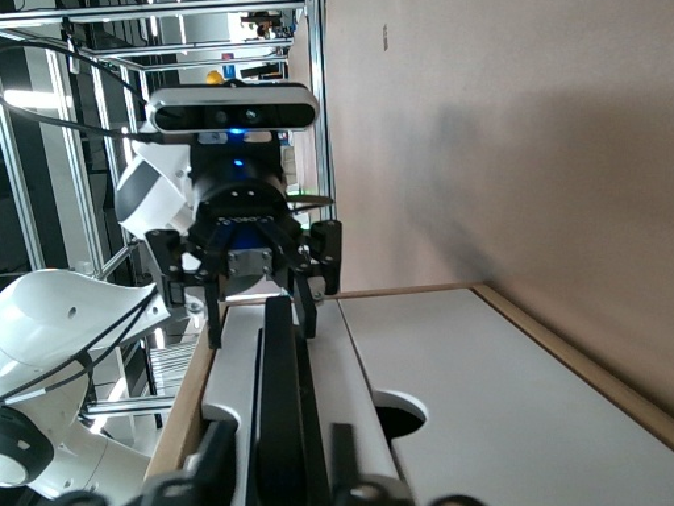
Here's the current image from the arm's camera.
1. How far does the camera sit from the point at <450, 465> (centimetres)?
18
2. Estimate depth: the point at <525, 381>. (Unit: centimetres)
24
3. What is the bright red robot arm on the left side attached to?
The robot arm on the left isn't bright red; it is mostly white.
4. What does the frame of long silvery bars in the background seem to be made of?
Metal, probably aluminium.
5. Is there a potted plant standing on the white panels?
No, there isn't.
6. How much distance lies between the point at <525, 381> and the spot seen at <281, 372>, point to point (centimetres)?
11
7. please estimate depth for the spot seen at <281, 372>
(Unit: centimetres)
20
